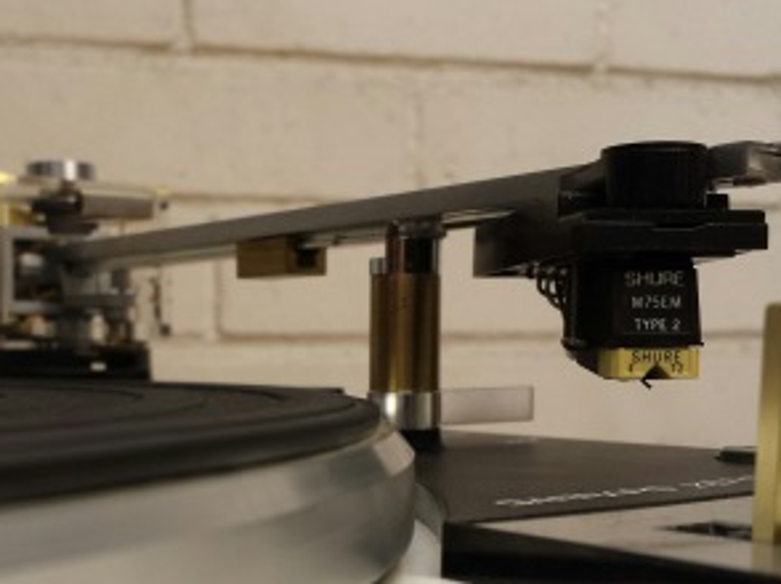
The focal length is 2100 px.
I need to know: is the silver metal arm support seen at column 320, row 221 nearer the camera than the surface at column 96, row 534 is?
Nope

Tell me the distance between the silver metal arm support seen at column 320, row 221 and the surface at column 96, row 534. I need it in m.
roughly 0.141 m

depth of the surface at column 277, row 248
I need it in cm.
Close to 39.0 cm.

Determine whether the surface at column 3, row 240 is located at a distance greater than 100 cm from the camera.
Nope

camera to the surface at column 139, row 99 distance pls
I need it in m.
That's 0.537 m.

